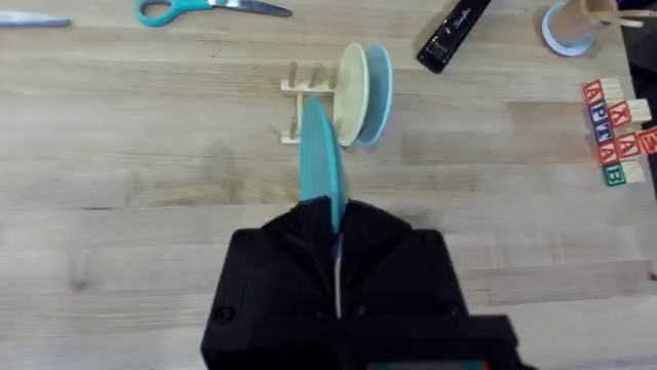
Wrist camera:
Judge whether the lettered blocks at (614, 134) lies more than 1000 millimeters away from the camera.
Nope.
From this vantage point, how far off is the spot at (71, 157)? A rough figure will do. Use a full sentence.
From where the picture was taken, the spot at (71, 157) is about 433 millimeters away.
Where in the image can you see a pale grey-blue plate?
(379, 91)
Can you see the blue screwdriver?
Nope.
